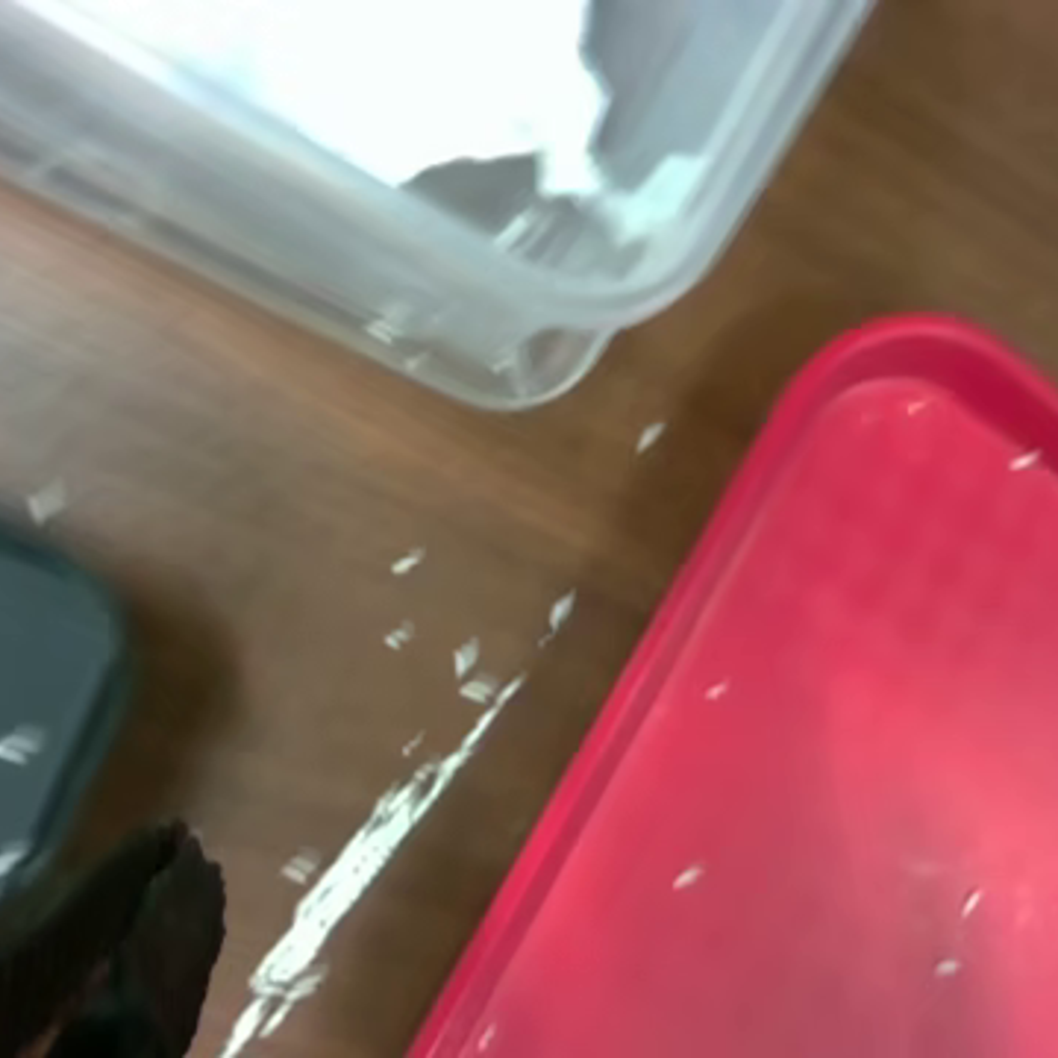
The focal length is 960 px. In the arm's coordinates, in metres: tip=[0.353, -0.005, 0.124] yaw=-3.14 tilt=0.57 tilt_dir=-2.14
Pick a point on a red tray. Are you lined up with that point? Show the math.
Red tray: at (977, 662)
Where the gripper would land: (481, 681)
Error right in the picture: about 0.137 m
Error up in the picture: about 0.000 m
Picture right, in the arm's axes = (cos(yaw), sin(yaw)) = (cos(-3.14), sin(-3.14)) = (-1.000, -0.002)
Picture up, in the arm's axes = (-sin(yaw), cos(yaw)) = (0.002, -1.000)
Move = error right * picture right + error up * picture up = 0.137 * (-1.000, -0.002) + 0.000 * (0.002, -1.000) = (-0.137, 0.000) m
Goal = tip + move = (0.353, -0.005) + (-0.137, 0.000) = (0.216, -0.005) m
Distance to move = sqrt((-0.137)^2 + 0.000^2) = 0.137 m
Lined up (within 0.02 m)? 0.137 >= 0.02, so no
